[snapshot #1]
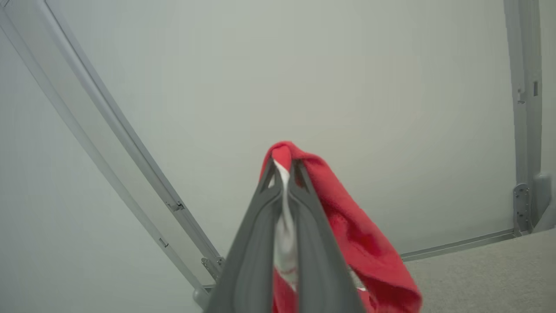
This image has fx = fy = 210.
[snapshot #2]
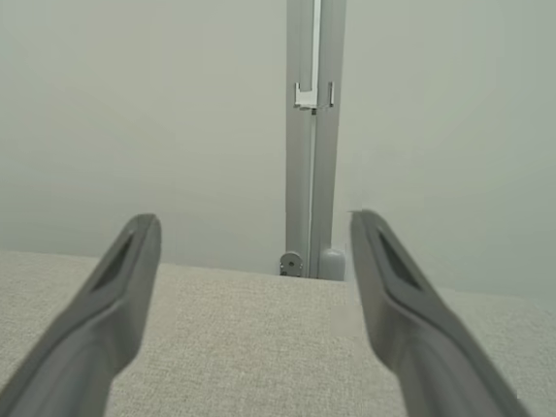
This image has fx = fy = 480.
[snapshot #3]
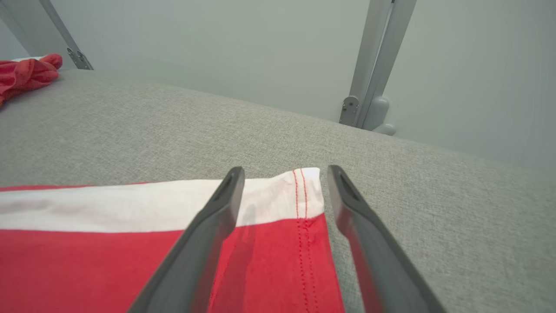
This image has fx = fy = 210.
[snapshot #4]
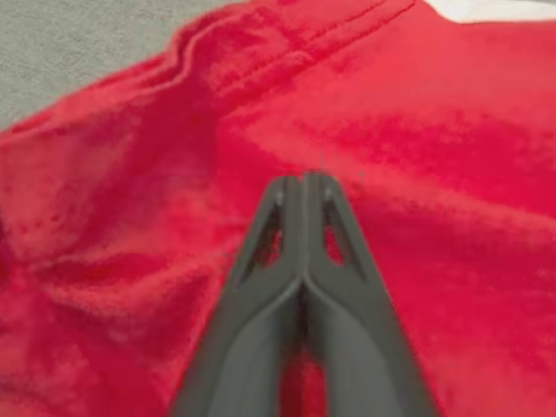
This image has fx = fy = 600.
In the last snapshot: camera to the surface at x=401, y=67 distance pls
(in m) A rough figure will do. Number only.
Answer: 0.15
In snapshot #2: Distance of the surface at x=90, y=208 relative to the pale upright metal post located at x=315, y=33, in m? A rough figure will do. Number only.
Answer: 0.46
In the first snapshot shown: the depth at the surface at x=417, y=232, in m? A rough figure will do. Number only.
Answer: 0.61
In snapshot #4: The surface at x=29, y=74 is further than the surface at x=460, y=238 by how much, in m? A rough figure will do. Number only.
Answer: 0.13
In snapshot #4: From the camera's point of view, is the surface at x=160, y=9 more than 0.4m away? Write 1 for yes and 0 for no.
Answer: 0
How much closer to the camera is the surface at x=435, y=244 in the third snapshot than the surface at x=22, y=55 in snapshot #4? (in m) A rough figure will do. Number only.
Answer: 0.13
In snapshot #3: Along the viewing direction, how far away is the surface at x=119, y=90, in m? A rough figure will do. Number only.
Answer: 0.28
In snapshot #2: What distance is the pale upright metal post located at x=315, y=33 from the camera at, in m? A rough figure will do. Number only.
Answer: 0.64
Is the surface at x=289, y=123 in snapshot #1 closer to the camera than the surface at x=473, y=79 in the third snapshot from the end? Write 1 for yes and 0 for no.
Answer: 1
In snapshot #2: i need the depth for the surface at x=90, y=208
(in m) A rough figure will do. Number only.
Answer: 0.78
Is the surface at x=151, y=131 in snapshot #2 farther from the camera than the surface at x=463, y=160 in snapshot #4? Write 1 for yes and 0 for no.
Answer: 1
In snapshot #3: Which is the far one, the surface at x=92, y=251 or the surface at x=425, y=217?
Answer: surface at x=425, y=217
